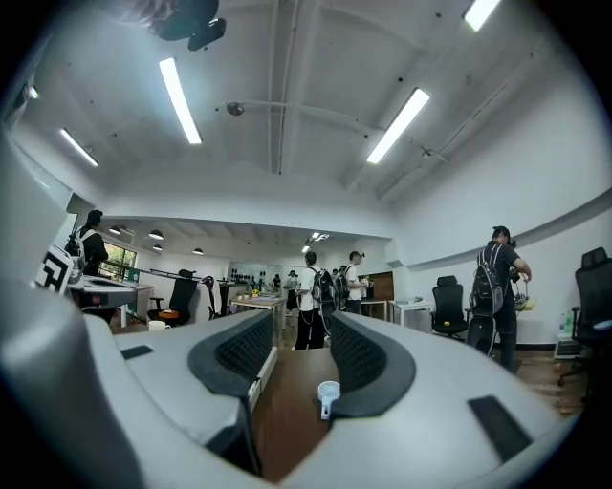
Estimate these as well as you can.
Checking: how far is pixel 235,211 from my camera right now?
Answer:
256.4 centimeters.
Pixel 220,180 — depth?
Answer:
267.2 centimeters.
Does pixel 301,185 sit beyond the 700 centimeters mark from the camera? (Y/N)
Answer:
N.
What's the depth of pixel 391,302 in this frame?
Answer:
230.4 centimeters.
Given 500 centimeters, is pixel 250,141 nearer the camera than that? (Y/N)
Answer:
Y.
